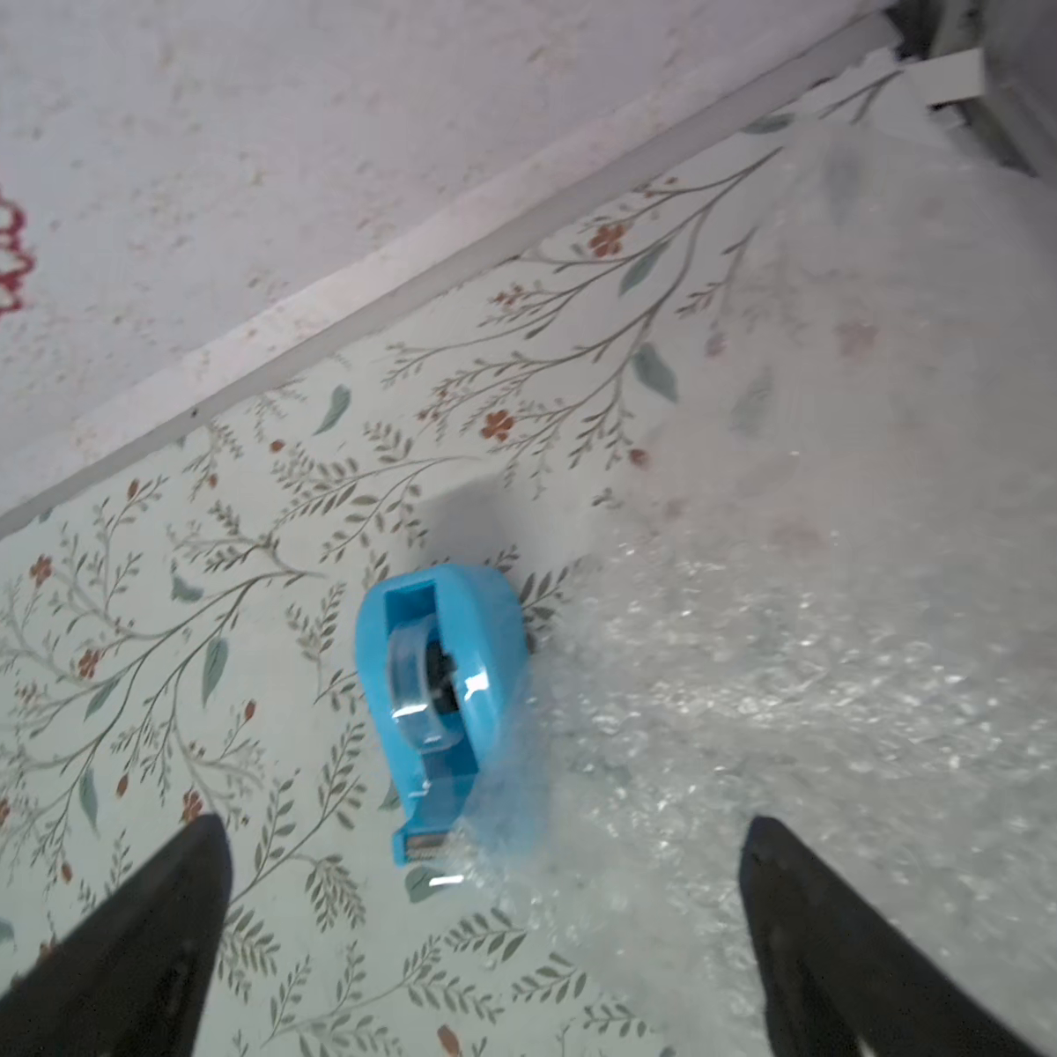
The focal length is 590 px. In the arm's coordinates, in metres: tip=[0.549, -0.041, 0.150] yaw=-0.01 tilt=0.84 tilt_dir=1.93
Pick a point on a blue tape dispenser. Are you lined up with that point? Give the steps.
Blue tape dispenser: at (442, 640)
Spot straight below the gripper: (626, 779)
Gap right in the picture ≈ -0.054 m
Gap up in the picture ≈ 0.043 m
Picture right, in the arm's axes = (cos(yaw), sin(yaw)) = (cos(-0.01), sin(-0.01)) = (1.000, -0.010)
Picture up, in the arm's axes = (-sin(yaw), cos(yaw)) = (0.010, 1.000)
Move = gap right × picture right + gap up × picture up = -0.054 × (1.000, -0.010) + 0.043 × (0.010, 1.000) = (-0.054, 0.044) m
Target = tip + move = (0.549, -0.041) + (-0.054, 0.044) = (0.495, 0.003) m
Distance to move = √((-0.054)² + 0.044²) = 0.070 m
Lined up (within 0.02 m)? 0.070 ≥ 0.02, so no
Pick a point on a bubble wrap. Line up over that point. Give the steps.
Bubble wrap: at (947, 622)
Spot straight below the gripper: (626, 779)
Gap right in the picture ≈ 0.105 m
Gap up in the picture ≈ 0.048 m
Picture right, in the arm's axes = (cos(yaw), sin(yaw)) = (cos(-0.01), sin(-0.01)) = (1.000, -0.010)
Picture up, in the arm's axes = (-sin(yaw), cos(yaw)) = (0.010, 1.000)
Move = gap right × picture right + gap up × picture up = 0.105 × (1.000, -0.010) + 0.048 × (0.010, 1.000) = (0.105, 0.047) m
Target = tip + move = (0.549, -0.041) + (0.105, 0.047) = (0.654, 0.006) m
Distance to move = √(0.105² + 0.047²) = 0.115 m
Lined up already (within 0.02 m)? 0.115 ≥ 0.02, so no
